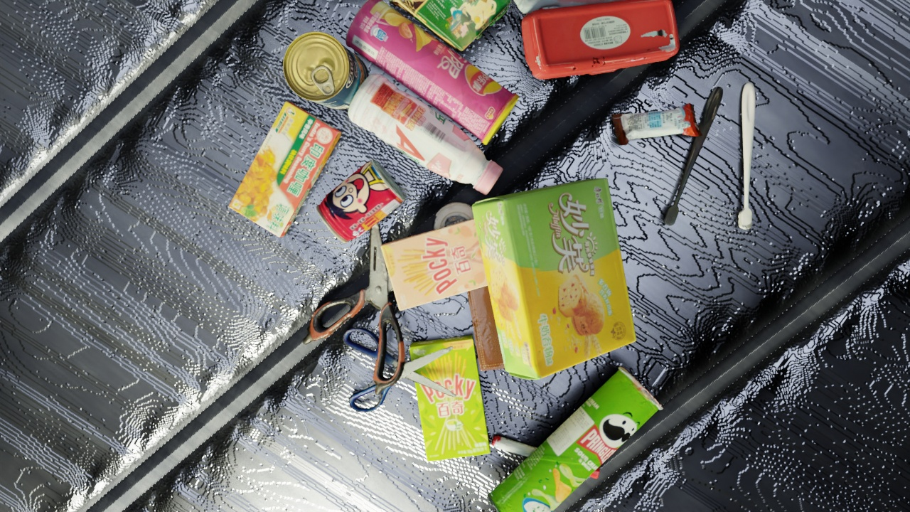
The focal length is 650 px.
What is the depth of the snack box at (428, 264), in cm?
79.7
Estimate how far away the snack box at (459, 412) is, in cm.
85.4
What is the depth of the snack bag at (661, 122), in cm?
80.0
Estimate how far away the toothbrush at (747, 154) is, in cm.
80.6
